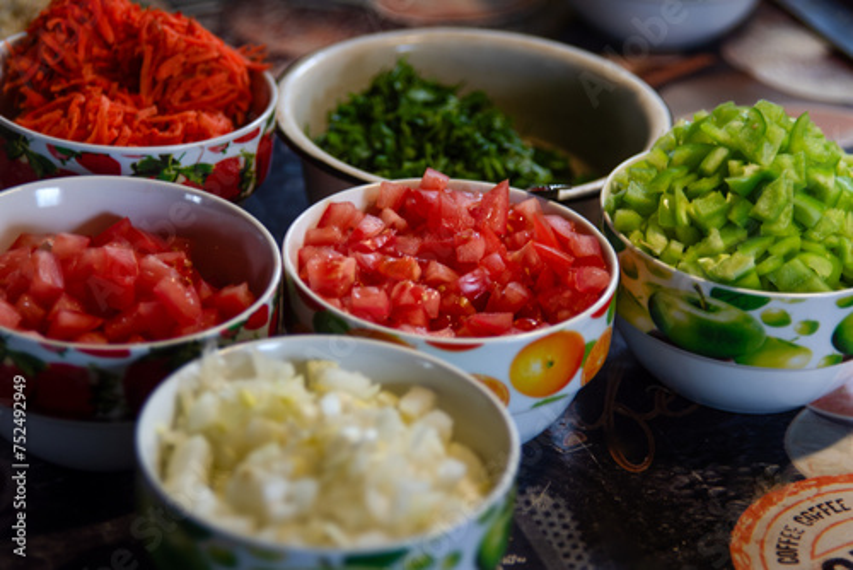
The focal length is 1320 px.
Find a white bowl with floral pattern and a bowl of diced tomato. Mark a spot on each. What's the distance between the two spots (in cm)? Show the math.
White bowl with floral pattern: at (490, 357), depth ≈ 48.2 cm
Bowl of diced tomato: at (461, 282), depth ≈ 51.9 cm
Offset across the image ≈ 2.9 cm
Depth offset = 51.9 − 48.2 = 3.7 cm
Straight-line distance = √(offset across the image² + depth offset²) = √(2.9² + 3.7²) = 4.7 cm
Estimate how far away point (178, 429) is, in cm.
44.3
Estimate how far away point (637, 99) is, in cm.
66.9
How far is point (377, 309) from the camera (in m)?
0.501
